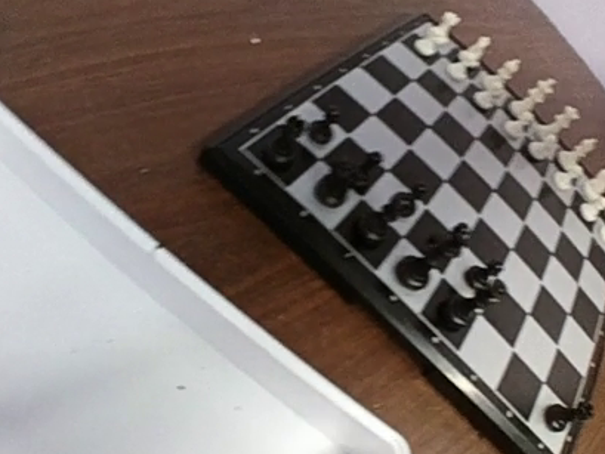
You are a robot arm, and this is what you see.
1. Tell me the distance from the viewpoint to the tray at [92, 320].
20.0 cm
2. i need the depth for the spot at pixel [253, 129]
27.1 cm
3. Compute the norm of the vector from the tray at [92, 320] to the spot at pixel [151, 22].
20.7 cm
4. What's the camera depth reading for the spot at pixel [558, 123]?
38.2 cm
